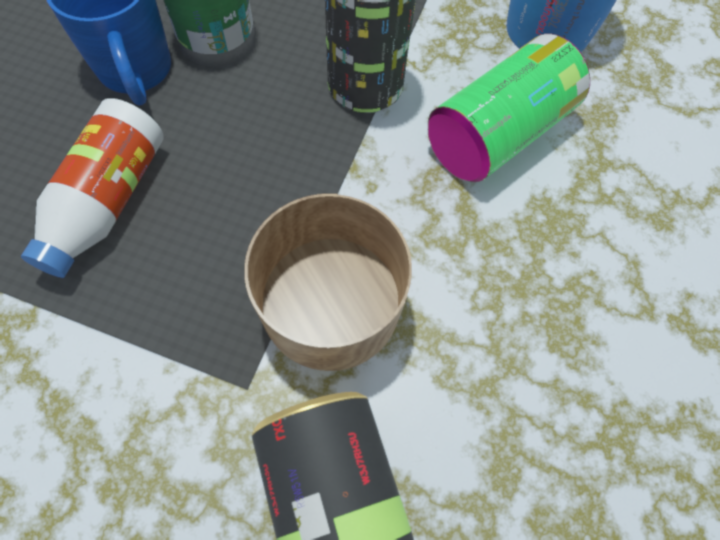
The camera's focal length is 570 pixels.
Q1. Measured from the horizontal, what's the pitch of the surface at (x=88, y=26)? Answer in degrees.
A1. 90

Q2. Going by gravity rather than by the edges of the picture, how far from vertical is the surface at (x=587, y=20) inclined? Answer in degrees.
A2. 3

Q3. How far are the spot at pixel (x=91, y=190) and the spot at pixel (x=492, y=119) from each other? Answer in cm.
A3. 28.8

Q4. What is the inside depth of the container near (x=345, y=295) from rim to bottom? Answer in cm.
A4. 6.0

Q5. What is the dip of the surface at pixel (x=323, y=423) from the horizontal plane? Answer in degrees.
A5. 10

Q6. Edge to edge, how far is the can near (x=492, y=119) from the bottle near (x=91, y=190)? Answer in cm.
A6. 20.7

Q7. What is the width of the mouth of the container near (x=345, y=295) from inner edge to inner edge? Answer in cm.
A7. 10.1

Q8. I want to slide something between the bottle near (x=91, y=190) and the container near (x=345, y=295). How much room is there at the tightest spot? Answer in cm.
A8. 11.7

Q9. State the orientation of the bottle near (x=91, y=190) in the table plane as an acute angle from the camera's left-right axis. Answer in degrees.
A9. 71

